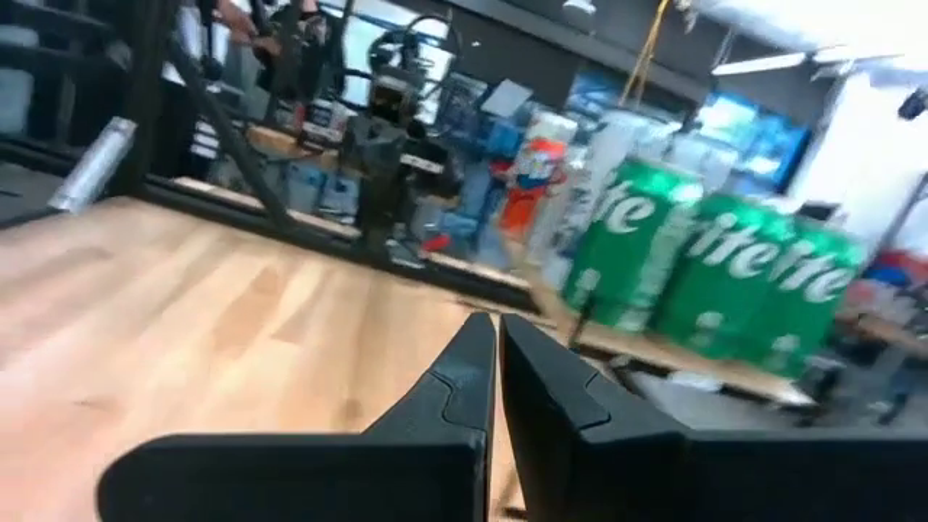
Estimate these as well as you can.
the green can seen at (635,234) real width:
6.0 cm
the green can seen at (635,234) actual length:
11.0 cm
